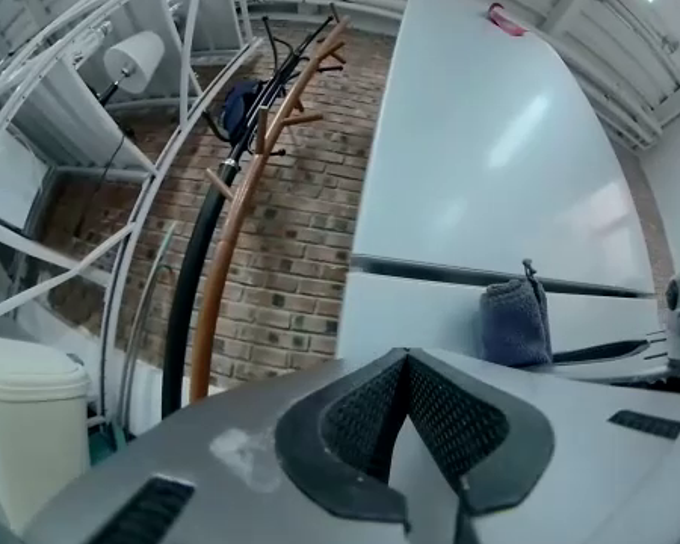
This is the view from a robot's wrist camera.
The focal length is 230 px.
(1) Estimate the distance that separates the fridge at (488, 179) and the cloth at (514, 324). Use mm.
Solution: Roughly 143 millimetres
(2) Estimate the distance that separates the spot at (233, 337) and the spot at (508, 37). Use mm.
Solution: Roughly 1141 millimetres
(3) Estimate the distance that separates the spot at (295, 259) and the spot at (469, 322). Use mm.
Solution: Roughly 698 millimetres
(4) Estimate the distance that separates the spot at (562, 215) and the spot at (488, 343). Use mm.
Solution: Roughly 188 millimetres
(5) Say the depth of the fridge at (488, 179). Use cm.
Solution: Roughly 17.4 centimetres
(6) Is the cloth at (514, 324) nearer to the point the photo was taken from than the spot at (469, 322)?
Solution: Yep
